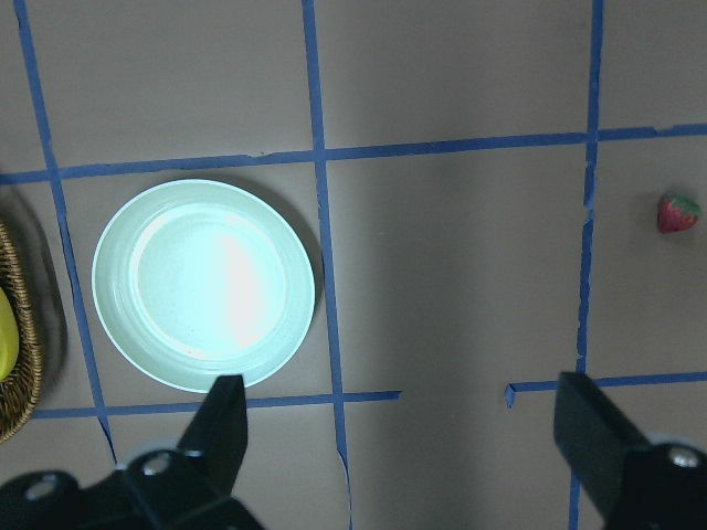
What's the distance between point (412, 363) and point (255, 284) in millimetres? 168
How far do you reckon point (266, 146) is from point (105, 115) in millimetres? 139
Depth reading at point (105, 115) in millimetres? 442
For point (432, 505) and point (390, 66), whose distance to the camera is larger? point (432, 505)
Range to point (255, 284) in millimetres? 474
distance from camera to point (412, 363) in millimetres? 501
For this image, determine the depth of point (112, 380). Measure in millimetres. 506
